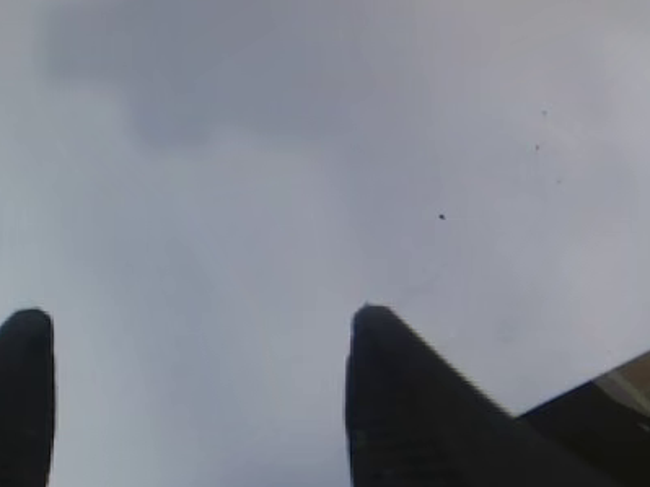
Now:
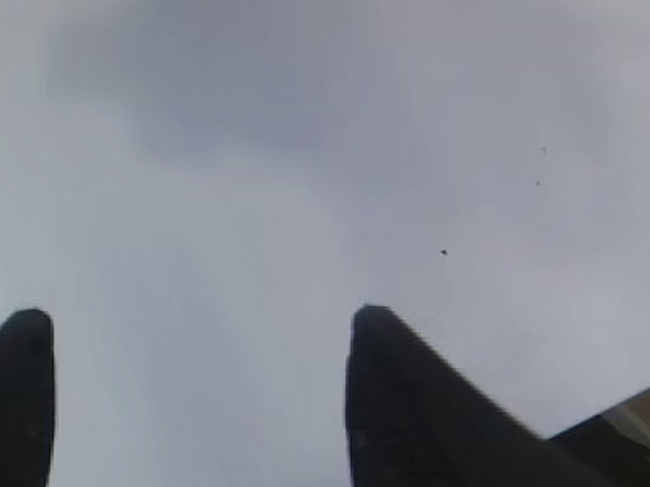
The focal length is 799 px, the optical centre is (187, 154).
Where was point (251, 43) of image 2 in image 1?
[246, 6]
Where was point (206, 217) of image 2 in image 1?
[200, 184]
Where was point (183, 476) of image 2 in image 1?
[177, 442]
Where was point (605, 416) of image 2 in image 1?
[597, 382]
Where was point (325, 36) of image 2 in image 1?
[321, 0]
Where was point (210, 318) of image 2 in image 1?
[205, 285]
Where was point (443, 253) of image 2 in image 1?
[440, 220]
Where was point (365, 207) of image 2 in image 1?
[361, 174]
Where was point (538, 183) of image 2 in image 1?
[536, 149]
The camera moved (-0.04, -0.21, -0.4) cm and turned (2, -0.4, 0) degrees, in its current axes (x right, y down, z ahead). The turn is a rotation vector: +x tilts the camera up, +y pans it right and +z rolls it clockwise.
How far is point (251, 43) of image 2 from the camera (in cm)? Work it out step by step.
Match in image 1: (246, 6)
Lens distortion: small
Without the rotation = (246, 6) rotated by (-2, 0.4, 0) degrees = (251, 35)
Shift in y = 35 − 43 = -8 px, too small to triangulate
Depth ≈ 26.4 cm
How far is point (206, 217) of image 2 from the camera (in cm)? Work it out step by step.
Match in image 1: (200, 184)
Lens distortion: small
Without the rotation = (200, 184) rotated by (-2, 0.4, 0) degrees = (206, 212)
Shift in y = 212 − 217 = -5 px, too small to triangulate
Depth ≈ 25.8 cm
